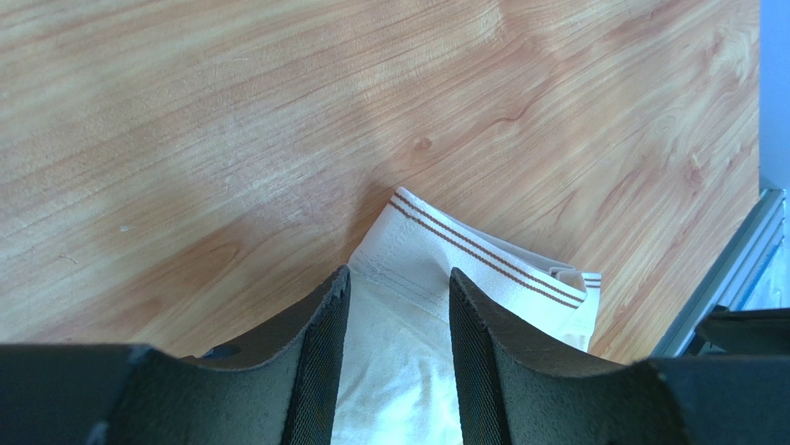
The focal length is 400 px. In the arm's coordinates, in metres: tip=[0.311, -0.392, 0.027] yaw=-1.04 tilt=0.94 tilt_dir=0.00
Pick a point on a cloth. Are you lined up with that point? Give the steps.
Cloth: pixel (417, 269)
Where the gripper would land if it went straight down: (385, 272)
Gap right in the picture ≈ 0.011 m
Gap up in the picture ≈ 0.001 m
Picture right, in the arm's axes = (cos(yaw), sin(yaw)) = (cos(-1.04), sin(-1.04)) = (0.506, -0.862)
Picture up, in the arm's axes = (-sin(yaw), cos(yaw)) = (0.862, 0.506)
Move = gap right × picture right + gap up × picture up = 0.011 × (0.506, -0.862) + 0.001 × (0.862, 0.506) = (0.006, -0.009) m
Goal = tip + move = (0.311, -0.392) + (0.006, -0.009) = (0.317, -0.401) m
Length of the move = √(0.006² + (-0.009)²) = 0.011 m
Lined up (within 0.02 m)? 0.011 < 0.02, so yes
